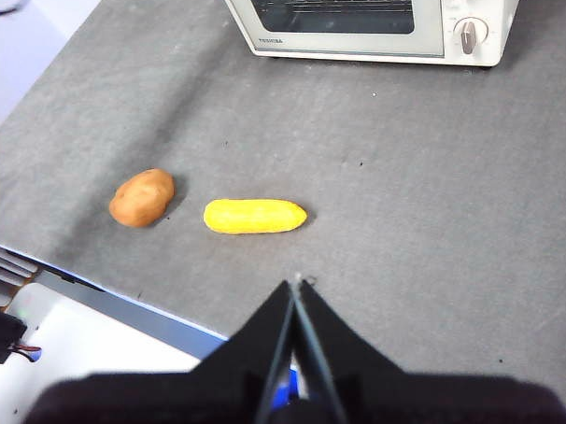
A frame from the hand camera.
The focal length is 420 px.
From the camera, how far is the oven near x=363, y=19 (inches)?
20.9in.
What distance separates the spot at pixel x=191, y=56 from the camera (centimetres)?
77.3cm.
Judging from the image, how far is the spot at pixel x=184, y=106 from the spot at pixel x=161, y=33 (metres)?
0.237m.
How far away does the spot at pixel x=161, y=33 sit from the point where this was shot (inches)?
33.3in.
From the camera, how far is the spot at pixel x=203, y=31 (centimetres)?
79.9cm.
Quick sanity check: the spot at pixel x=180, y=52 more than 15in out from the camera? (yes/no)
Yes.
